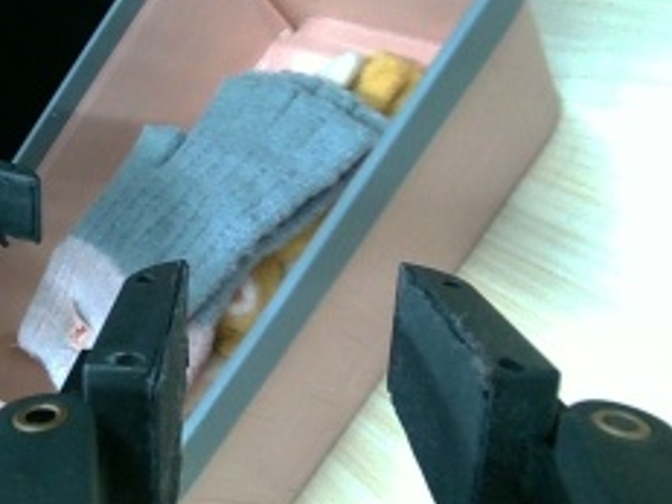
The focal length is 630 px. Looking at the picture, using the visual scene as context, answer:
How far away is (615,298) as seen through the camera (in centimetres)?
22.6

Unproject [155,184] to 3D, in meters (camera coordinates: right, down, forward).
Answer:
(-0.074, -0.028, 0.253)

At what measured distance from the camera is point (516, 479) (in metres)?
0.077

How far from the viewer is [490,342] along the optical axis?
3.17 inches

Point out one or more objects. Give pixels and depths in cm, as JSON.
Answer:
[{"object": "grey glove", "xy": [234, 193], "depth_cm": 23.1}]

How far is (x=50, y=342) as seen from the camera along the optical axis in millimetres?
243

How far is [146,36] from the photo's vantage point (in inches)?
12.10

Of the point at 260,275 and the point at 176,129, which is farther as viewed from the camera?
the point at 176,129

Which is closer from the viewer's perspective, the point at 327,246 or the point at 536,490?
the point at 536,490

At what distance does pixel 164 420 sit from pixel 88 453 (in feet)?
0.043

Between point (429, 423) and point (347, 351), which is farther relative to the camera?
point (347, 351)

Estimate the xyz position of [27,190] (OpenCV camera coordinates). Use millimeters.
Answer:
(-97, -20, 186)

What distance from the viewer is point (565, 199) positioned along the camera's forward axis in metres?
0.247

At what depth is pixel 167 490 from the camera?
76 mm

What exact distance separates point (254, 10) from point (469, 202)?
181mm

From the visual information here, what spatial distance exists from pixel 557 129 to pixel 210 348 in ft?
0.514

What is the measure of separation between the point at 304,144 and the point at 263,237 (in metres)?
0.040

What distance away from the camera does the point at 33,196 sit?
0.188 meters
